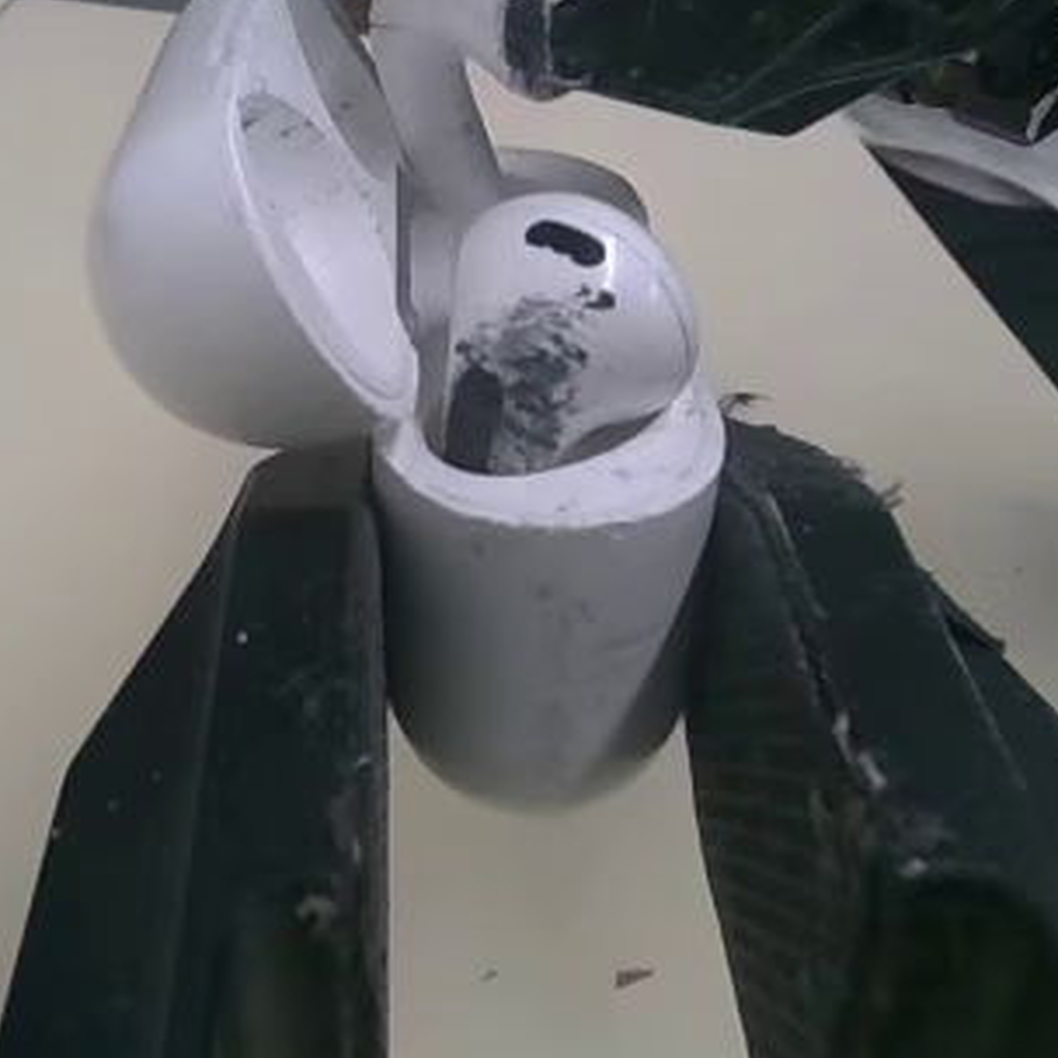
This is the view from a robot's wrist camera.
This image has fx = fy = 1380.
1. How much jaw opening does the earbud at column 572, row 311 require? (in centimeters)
1.4cm
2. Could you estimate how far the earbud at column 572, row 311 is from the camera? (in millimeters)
76mm
